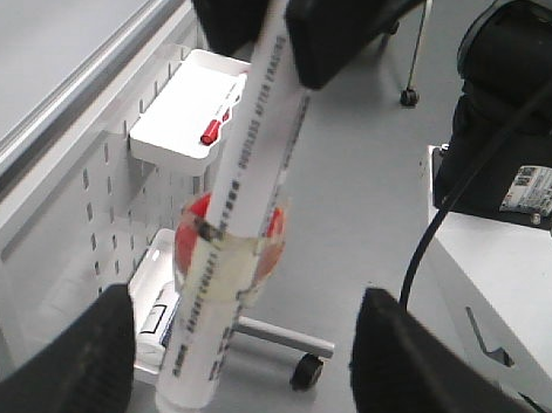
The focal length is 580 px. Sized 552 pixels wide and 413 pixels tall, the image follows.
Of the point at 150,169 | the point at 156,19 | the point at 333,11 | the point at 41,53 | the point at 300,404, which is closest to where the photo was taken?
the point at 333,11

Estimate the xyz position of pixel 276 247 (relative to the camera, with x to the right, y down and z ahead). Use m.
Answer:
(0.000, 0.010, 0.146)

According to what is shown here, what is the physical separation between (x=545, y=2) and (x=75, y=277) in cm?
45.0

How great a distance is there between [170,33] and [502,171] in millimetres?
357

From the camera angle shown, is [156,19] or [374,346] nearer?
[374,346]

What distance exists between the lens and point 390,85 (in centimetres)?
206.7

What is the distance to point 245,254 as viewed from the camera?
0.425ft

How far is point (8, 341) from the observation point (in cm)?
43.0

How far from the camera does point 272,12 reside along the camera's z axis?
0.115 meters

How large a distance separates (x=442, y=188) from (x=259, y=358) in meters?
0.818

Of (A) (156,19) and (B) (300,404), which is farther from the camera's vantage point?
(B) (300,404)

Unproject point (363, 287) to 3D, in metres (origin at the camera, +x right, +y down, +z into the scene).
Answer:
(0.206, 0.189, 1.396)

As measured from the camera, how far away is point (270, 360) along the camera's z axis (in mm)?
1217

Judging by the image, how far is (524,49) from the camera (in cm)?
39.4

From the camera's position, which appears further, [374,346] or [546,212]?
[546,212]

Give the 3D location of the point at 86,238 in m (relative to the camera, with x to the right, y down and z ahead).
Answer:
(-0.179, 0.030, 0.541)

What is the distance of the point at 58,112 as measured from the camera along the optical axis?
408 mm

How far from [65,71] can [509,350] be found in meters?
0.397

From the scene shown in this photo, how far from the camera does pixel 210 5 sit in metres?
0.110

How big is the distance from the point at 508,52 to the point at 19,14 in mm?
321

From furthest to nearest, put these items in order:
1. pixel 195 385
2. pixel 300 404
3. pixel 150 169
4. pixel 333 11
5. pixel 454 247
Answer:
1. pixel 300 404
2. pixel 150 169
3. pixel 454 247
4. pixel 195 385
5. pixel 333 11

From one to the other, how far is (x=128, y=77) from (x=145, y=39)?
0.059m

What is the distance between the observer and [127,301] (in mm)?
103
